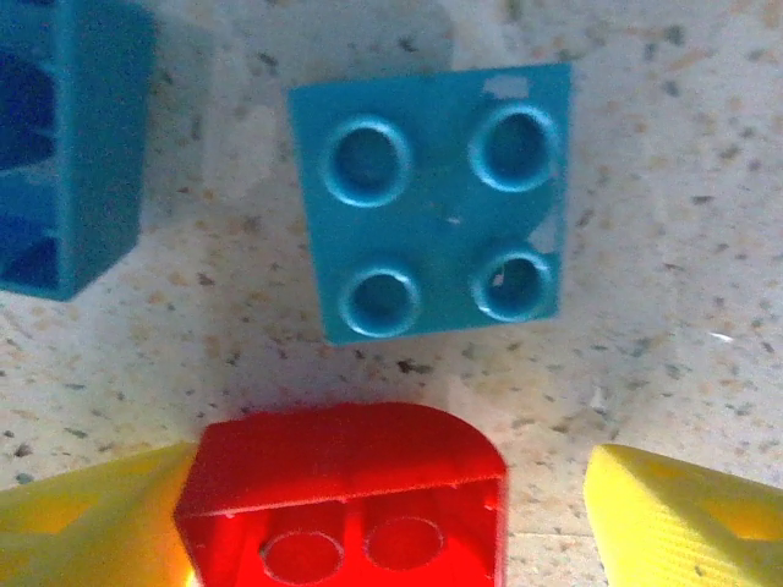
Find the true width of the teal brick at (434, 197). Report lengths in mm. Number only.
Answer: 30
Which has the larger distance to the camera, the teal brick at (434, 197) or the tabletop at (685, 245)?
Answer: tabletop
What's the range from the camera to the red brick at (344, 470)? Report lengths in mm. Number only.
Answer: 72
